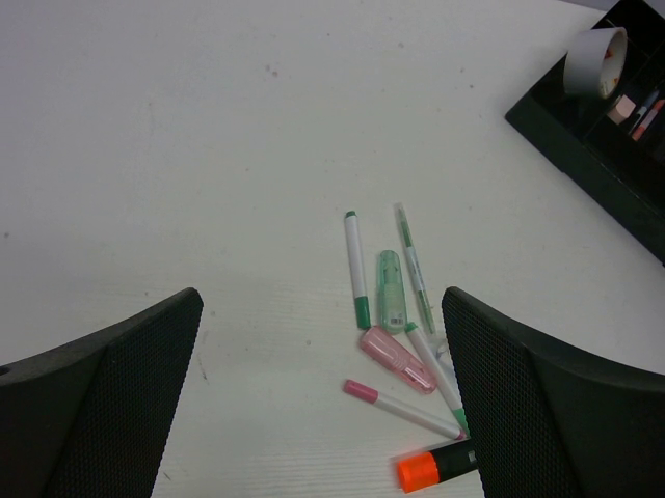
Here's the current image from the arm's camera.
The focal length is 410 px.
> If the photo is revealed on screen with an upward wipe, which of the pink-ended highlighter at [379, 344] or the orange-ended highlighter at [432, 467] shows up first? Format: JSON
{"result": "the orange-ended highlighter"}
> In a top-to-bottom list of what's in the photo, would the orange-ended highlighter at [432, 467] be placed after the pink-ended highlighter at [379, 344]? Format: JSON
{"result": "yes"}
